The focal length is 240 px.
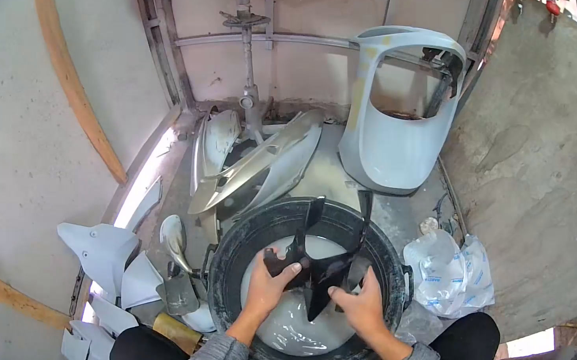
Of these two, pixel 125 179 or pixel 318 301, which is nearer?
pixel 318 301

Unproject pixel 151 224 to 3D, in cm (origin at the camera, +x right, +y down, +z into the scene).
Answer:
(-53.2, 15.9, 82.3)

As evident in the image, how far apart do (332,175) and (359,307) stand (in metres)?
0.68

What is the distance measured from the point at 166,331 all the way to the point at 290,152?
2.274 ft

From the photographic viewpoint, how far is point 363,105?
74.8 centimetres

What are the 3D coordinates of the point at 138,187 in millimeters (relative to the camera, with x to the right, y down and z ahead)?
(-669, 16, 939)

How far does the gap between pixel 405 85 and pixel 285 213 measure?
2.792 feet

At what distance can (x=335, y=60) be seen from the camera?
103.1 cm

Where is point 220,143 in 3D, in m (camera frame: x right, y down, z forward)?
(-0.245, -0.136, 0.847)

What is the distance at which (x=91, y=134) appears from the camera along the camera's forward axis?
659 millimetres

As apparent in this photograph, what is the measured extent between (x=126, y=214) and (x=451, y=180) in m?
1.41

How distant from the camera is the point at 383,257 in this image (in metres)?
0.57

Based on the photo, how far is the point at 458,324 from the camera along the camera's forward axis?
0.32 metres

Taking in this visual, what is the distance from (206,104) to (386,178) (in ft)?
3.16

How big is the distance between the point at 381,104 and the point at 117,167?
1.22 meters

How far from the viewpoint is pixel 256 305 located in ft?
1.17

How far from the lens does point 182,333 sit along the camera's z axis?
1.707ft

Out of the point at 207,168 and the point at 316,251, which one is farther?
the point at 207,168

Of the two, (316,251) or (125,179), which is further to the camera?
(125,179)

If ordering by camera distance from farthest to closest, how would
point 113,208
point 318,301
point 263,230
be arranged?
1. point 113,208
2. point 263,230
3. point 318,301

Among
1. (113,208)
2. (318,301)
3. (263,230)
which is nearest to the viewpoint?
(318,301)

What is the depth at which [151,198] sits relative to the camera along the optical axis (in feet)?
2.94

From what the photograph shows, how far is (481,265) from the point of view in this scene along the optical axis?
20.62 inches
